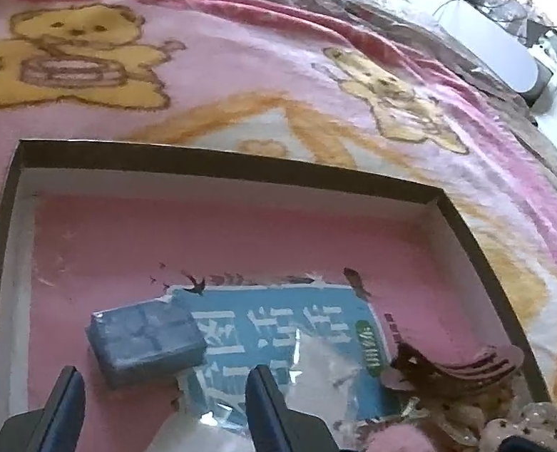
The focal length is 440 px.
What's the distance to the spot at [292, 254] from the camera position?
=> Roughly 265 mm
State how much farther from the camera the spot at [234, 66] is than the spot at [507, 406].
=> Roughly 199 mm
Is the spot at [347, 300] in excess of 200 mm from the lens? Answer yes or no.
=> Yes
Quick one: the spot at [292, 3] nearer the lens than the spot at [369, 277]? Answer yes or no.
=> No
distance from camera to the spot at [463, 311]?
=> Roughly 299 mm
